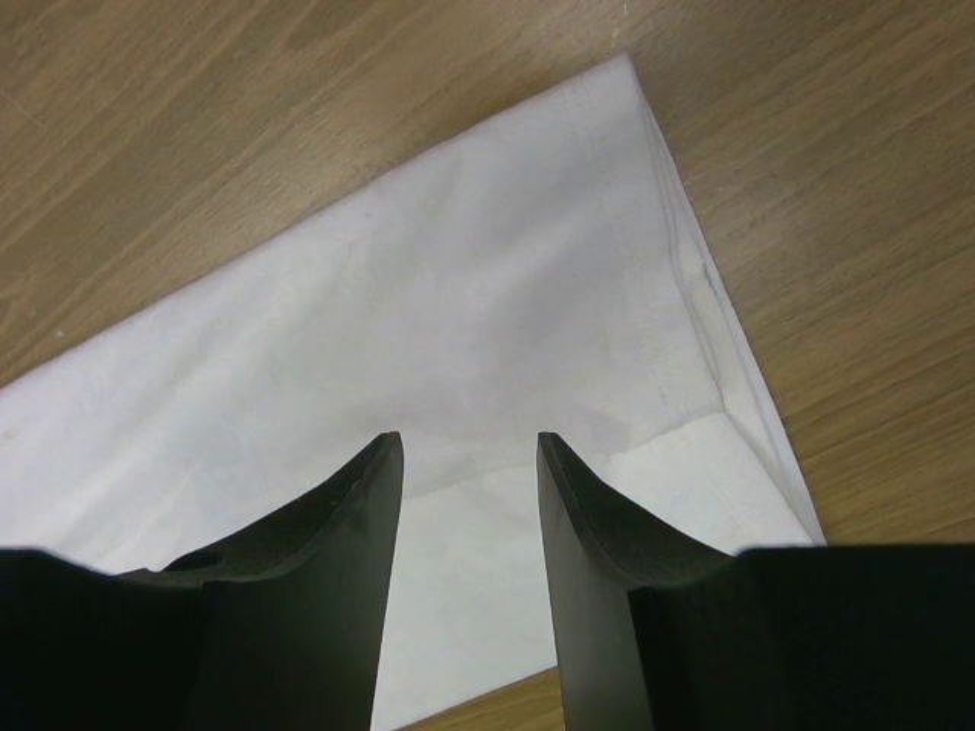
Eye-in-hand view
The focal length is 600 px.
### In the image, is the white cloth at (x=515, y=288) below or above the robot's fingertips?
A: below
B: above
B

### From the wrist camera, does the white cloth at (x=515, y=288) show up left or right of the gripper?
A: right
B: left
A

